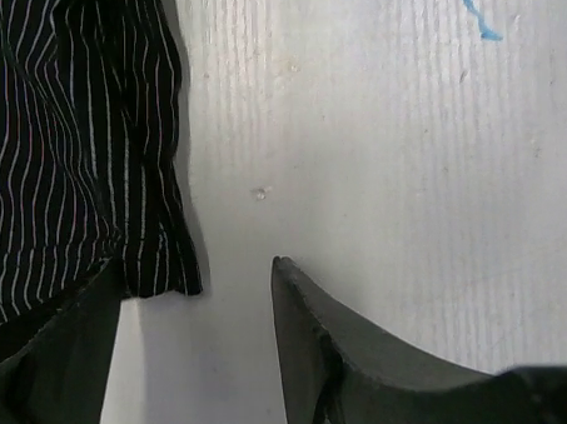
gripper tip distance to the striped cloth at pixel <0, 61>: 3.8 inches
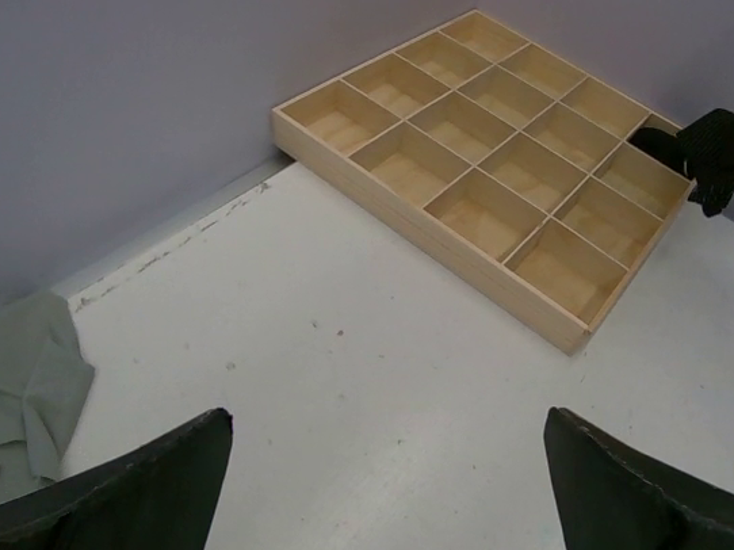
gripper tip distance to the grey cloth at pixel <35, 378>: 16.6 inches
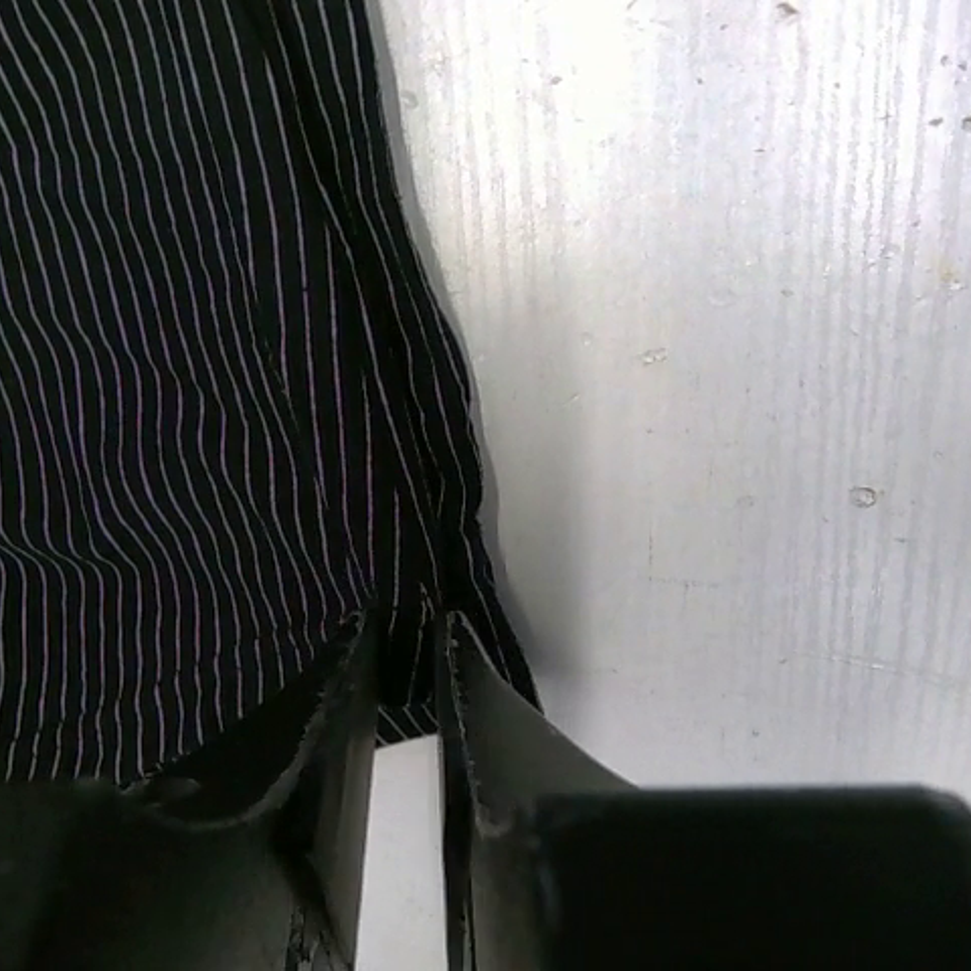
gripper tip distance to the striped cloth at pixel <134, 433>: 2.9 inches
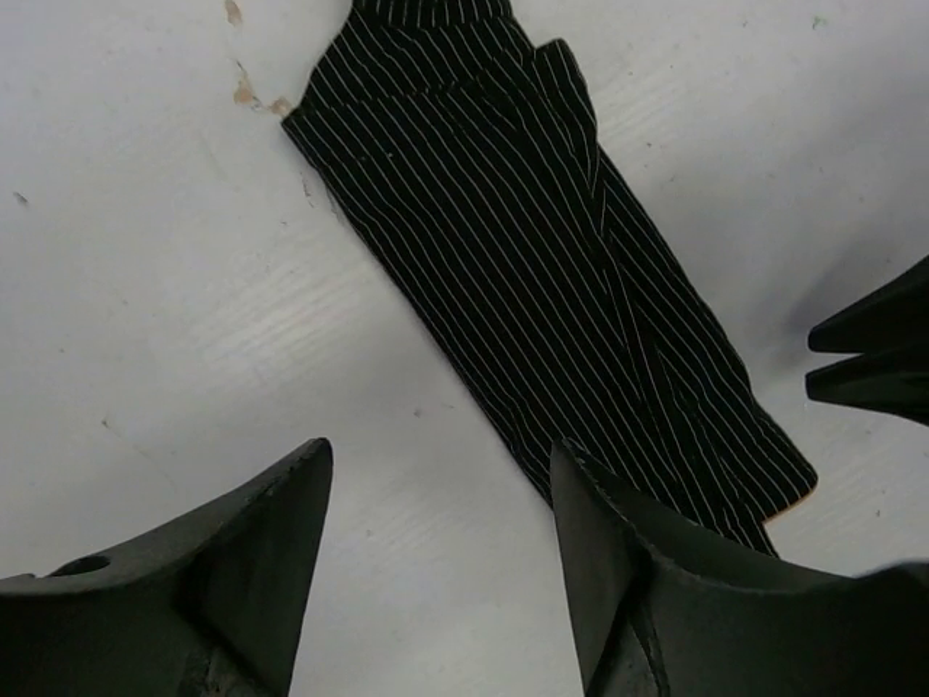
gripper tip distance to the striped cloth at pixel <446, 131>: 5.3 inches
